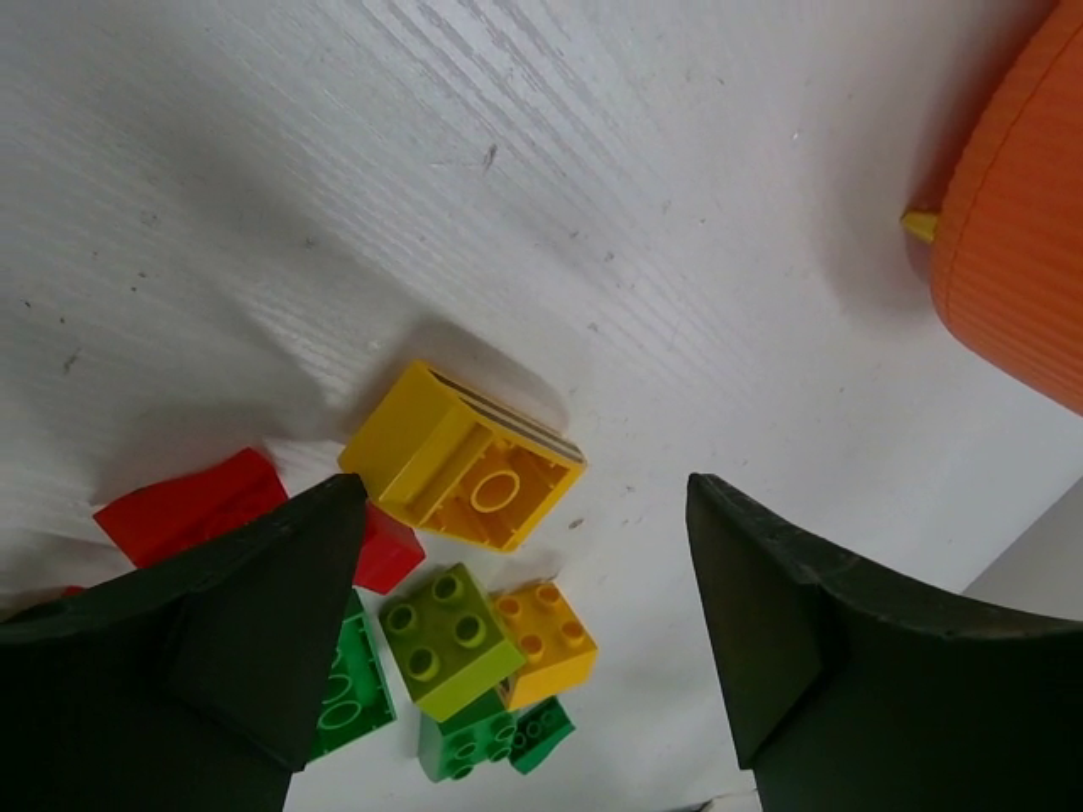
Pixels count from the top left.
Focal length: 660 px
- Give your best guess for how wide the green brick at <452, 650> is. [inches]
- Maybe 1.2 inches.
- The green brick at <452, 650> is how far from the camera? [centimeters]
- It's 19.0 centimeters away.
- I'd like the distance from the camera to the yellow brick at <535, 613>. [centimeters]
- I'd say 22.7 centimeters.
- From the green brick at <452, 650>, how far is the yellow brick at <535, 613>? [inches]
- Approximately 1.7 inches.
